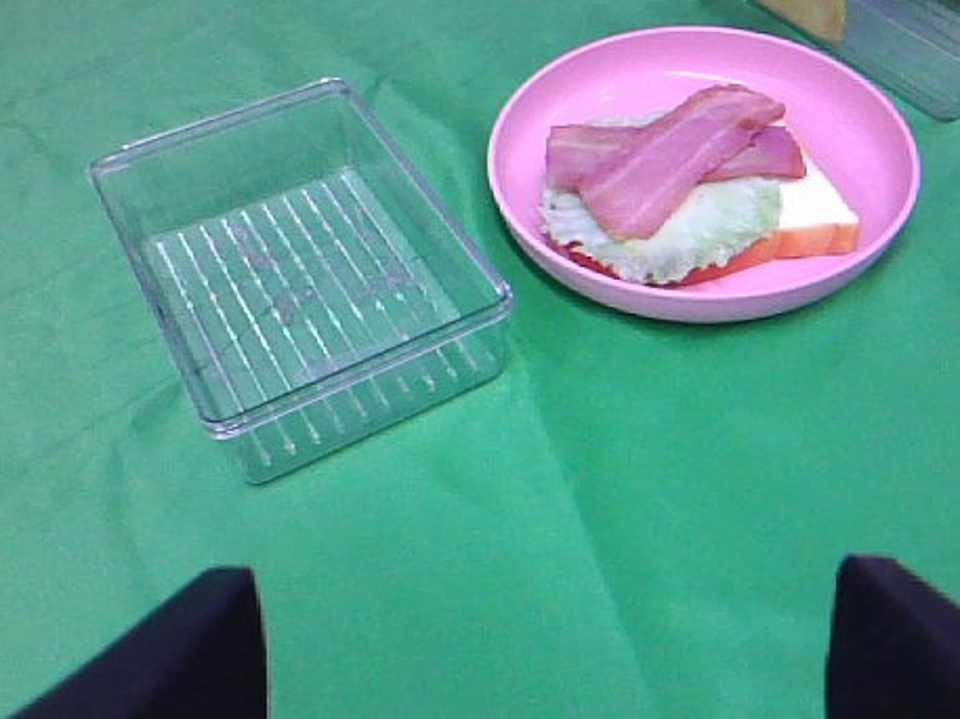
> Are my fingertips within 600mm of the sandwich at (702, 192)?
yep
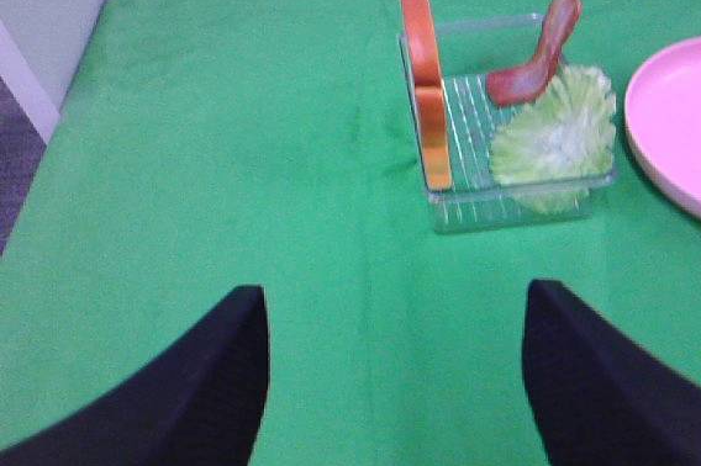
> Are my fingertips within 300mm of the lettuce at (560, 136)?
nope
